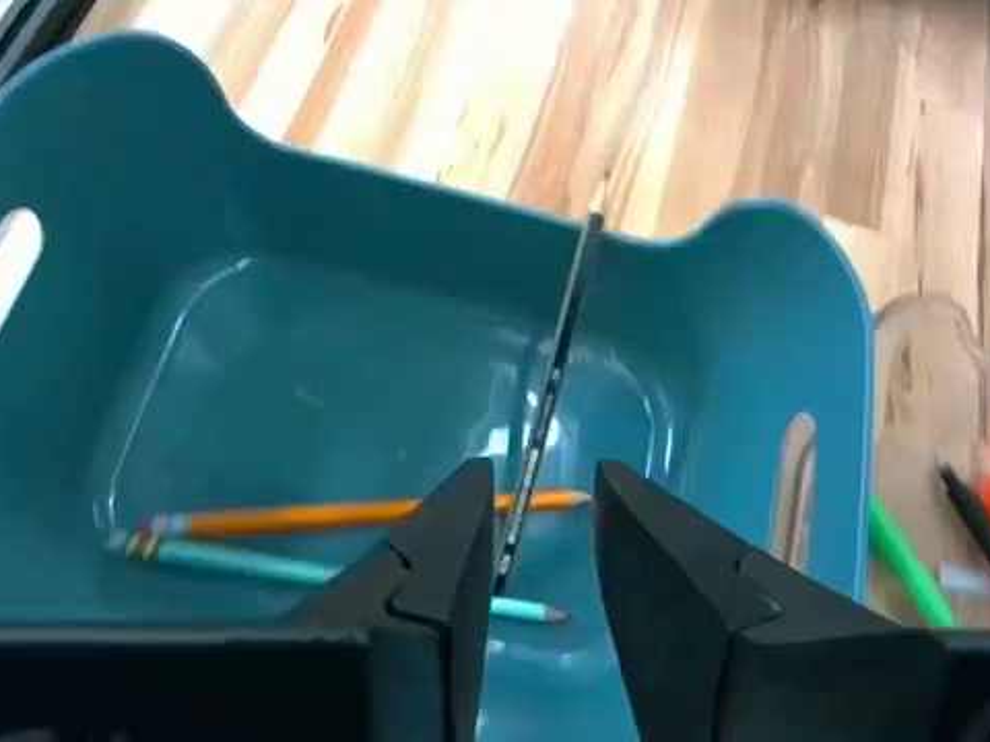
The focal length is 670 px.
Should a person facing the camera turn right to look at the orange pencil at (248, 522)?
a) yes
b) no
a
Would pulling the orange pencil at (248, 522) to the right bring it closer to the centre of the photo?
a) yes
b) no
a
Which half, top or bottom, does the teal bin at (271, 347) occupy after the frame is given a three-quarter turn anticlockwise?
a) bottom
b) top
b
